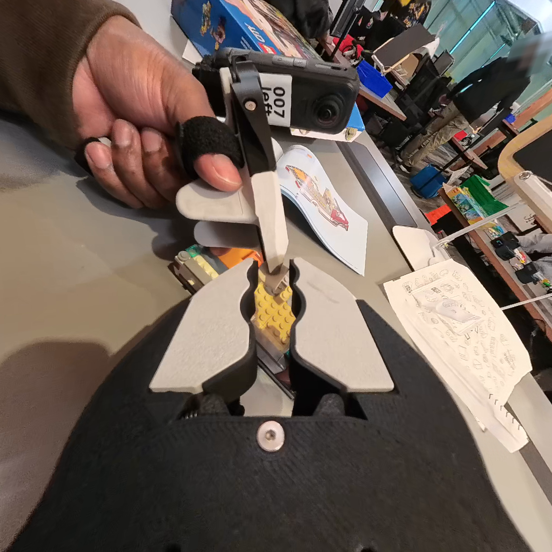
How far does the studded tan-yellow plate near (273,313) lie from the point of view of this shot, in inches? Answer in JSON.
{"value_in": 7.3}
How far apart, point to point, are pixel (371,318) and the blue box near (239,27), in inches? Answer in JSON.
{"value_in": 17.0}
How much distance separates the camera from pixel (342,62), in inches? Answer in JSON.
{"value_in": 74.8}
